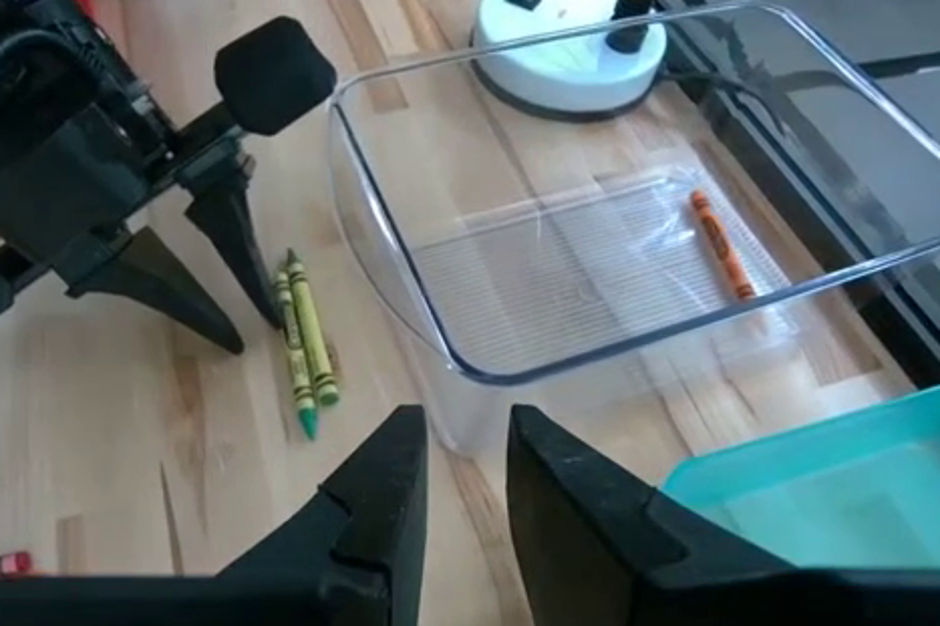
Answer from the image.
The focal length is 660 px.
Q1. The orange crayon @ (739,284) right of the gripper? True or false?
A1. True.

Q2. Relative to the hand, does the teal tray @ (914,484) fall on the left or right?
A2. Right.

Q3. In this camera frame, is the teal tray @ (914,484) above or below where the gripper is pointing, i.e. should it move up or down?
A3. Down.

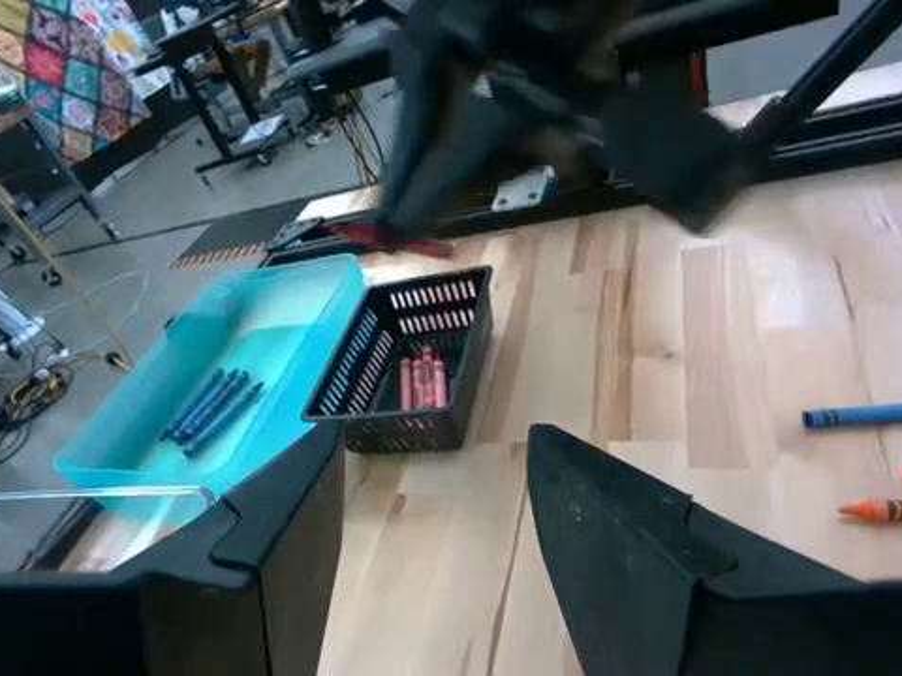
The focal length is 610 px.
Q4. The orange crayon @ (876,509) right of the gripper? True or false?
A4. True.

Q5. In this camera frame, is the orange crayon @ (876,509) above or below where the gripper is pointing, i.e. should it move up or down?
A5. Down.

